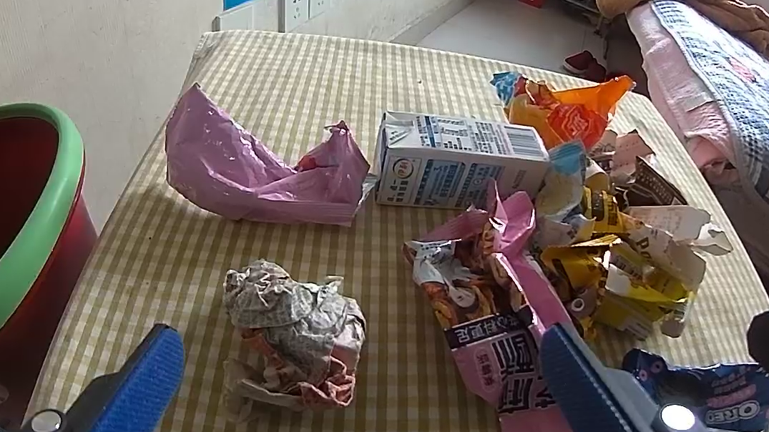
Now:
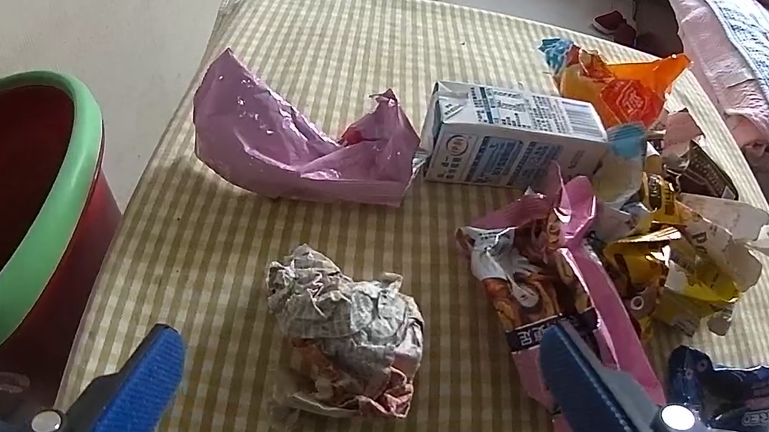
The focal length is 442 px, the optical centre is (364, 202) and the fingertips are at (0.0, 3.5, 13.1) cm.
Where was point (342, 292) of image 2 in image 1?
[284, 286]
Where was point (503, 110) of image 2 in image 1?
[446, 135]
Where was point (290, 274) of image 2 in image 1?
[243, 276]
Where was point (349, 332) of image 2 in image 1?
[290, 321]
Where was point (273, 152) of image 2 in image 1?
[235, 176]
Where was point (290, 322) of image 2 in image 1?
[239, 315]
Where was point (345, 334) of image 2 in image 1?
[287, 322]
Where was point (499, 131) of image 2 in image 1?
[441, 154]
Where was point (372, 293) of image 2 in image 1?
[312, 288]
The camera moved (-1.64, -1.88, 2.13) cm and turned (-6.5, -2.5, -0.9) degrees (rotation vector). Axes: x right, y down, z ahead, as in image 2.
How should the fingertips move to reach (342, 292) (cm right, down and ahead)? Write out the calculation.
In image 1: (284, 286)
Lens distortion: small
Without the rotation = (284, 286) rotated by (6.5, 2.5, 0.9) degrees = (304, 233)
Disparity in y = 233 - 292 = -59 px
Pixels from centre = 233 - 202 = 31 px
Depth = (focal length * move down - pixels from centre * move ahead) / disparity = (442 * (-1.88) - 31 * 2.13) / (-59) = (-830.96 - 66.03) / (-59) = -896.99 / (-59) = 15.2 cm
Right of the camera = (x - centre x) * depth / focal length = (342 - 364) * 15.2 / 442 = -0.8 cm
Down from the camera = (y - centre y) * depth / focal length = (292 - 202) * 15.2 / 442 = 3.1 cm
From the fingertips = (right, down, depth) - fingertips = (-0.8, 3.1, 15.2) - (0.0, 3.5, 13.1) = (-0.8, -0.4, 2.1) cm
Between the fingers? no
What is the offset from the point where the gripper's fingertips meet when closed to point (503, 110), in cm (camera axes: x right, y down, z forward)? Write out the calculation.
In image 1: (446, 135)
Lens distortion: too large to triangulate
Depth by eye: about 24.3 cm
Right of the camera: about 8.1 cm
Down from the camera: about -5.3 cm
From the fingertips = (right, down, depth) - fingertips = (8.1, -5.3, 24.3) - (0.0, 3.5, 13.1) = (8.1, -8.8, 11.2) cm
Between the fingers? no
